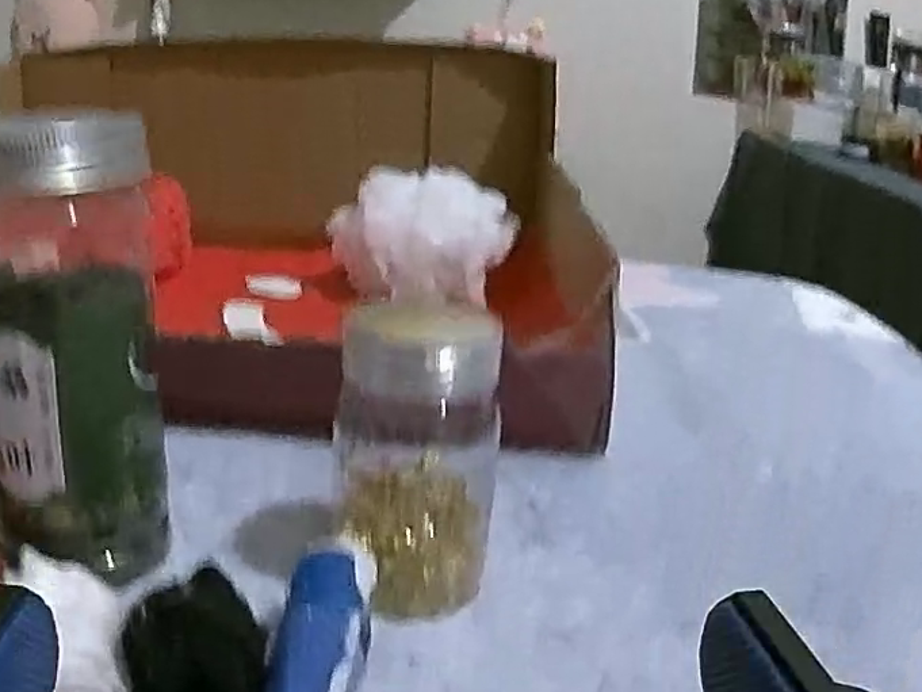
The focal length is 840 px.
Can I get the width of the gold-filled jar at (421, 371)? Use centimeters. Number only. 4.0
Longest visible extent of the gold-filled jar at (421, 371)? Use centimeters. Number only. 8.3
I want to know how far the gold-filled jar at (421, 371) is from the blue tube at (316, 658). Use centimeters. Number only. 7.0
